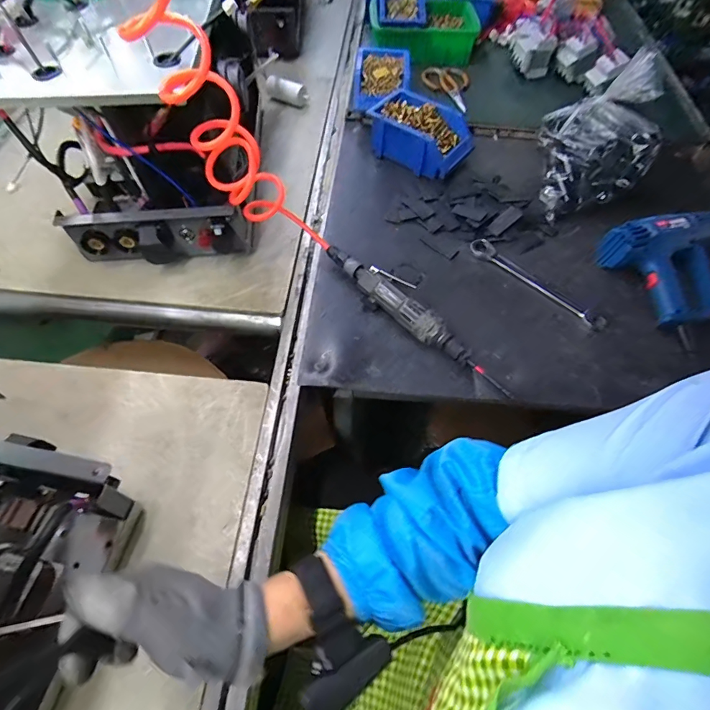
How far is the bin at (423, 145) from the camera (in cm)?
77.9
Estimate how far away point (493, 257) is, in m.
0.641
